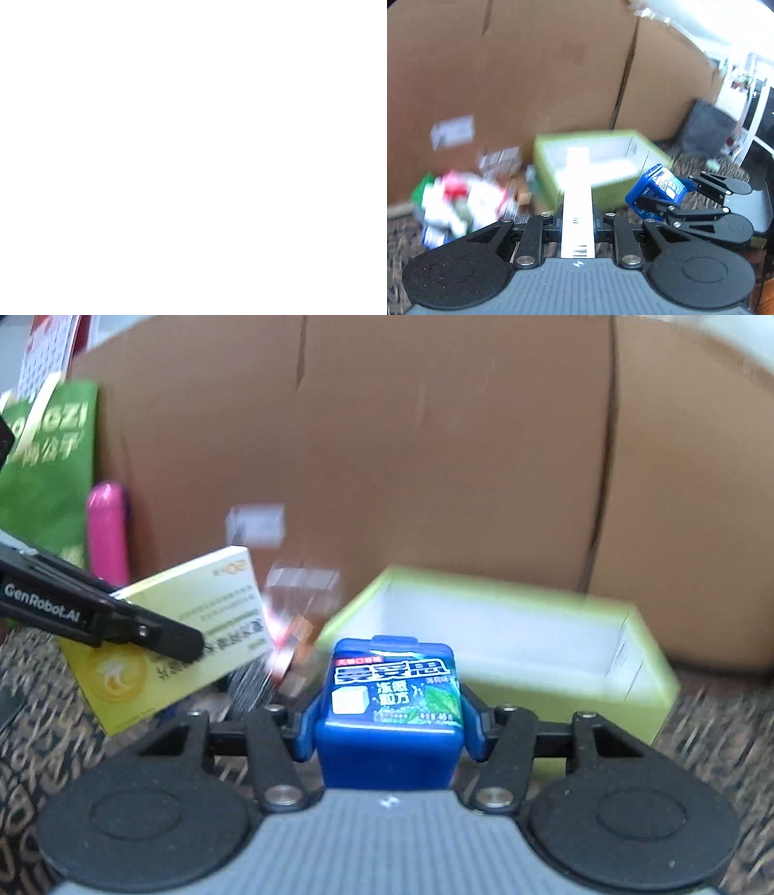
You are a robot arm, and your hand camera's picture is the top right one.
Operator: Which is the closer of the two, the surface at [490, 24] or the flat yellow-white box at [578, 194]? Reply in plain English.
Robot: It looks like the flat yellow-white box at [578, 194] is nearer.
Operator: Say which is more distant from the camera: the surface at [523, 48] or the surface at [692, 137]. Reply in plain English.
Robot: Farther: the surface at [692, 137]
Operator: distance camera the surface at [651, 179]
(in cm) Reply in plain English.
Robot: 19.6 cm, roughly.
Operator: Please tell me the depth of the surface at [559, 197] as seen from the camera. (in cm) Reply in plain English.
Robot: Depth: 27.4 cm.
